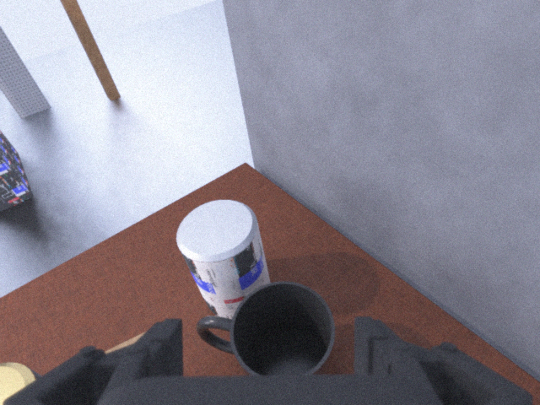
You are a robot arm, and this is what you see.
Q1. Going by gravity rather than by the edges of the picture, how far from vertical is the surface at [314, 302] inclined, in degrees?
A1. about 1 degree

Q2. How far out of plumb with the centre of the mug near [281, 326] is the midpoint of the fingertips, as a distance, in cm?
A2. about 5.9 cm

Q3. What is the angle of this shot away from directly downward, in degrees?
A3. about 46 degrees

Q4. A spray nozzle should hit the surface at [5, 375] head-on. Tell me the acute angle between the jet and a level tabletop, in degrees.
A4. about 90 degrees

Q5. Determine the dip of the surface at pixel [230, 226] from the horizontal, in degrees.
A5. about 0 degrees

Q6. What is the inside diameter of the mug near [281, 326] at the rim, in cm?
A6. about 7.4 cm

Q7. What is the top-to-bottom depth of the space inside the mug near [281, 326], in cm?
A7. about 8.3 cm

